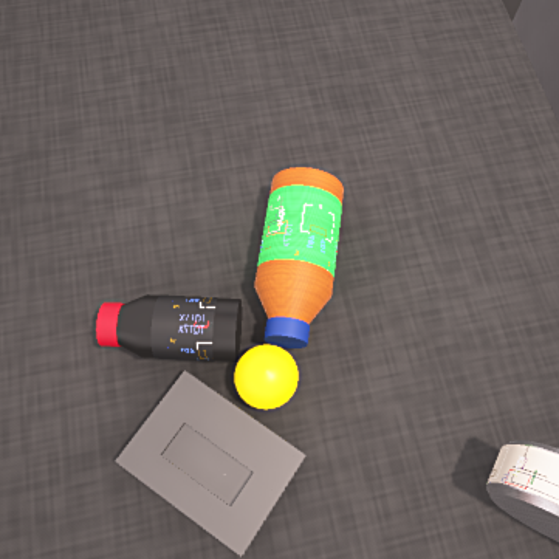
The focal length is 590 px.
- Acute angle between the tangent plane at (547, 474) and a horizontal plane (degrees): 36 degrees
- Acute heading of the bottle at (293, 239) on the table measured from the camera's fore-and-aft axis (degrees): 9 degrees
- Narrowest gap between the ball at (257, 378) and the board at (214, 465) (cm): 0.6 centimeters
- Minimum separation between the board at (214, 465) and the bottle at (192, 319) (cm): 0.7 centimeters
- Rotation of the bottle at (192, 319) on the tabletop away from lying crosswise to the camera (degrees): 3 degrees
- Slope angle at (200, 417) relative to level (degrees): 0 degrees
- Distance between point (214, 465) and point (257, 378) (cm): 6.5 centimeters
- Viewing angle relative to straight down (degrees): 21 degrees
